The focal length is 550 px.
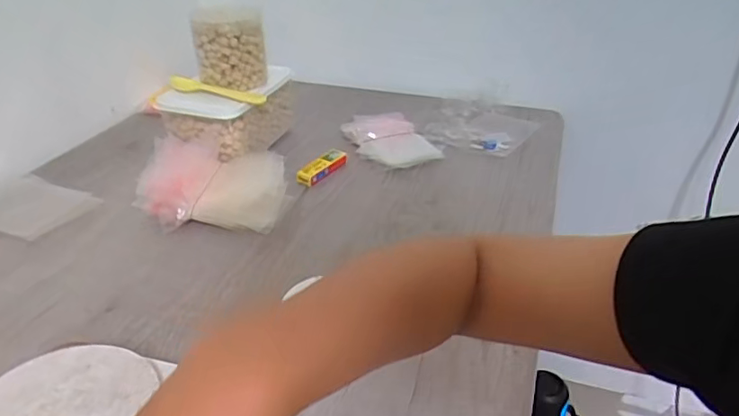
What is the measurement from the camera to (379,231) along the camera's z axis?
67.5 centimetres

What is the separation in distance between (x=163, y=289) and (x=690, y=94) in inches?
35.77

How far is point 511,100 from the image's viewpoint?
100.9cm

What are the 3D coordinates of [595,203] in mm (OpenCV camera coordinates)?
(459, -10, 1126)

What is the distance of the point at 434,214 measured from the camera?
727 millimetres

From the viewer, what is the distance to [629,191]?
1.104m

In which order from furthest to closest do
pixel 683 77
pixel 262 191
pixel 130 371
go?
pixel 683 77 > pixel 262 191 > pixel 130 371

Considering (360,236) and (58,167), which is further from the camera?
(58,167)

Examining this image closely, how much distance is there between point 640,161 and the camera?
1.066 m

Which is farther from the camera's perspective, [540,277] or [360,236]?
[360,236]

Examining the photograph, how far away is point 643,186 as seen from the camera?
1099 millimetres

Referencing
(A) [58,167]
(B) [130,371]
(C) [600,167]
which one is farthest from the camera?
(C) [600,167]

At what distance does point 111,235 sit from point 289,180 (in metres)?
0.223

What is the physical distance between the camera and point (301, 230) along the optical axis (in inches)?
26.49

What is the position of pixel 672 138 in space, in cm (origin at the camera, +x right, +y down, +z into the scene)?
(56.2, -12.9, 103.1)

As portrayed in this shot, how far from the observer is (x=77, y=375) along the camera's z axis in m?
0.419

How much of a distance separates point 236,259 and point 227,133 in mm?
217

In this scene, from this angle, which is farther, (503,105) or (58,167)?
(503,105)

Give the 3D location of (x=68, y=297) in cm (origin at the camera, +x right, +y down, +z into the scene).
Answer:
(-30.0, 8.9, 55.4)

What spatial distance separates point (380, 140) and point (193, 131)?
269 millimetres

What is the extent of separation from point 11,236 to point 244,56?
0.362m

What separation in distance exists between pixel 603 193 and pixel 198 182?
80.4 centimetres

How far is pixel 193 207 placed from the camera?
2.162 feet
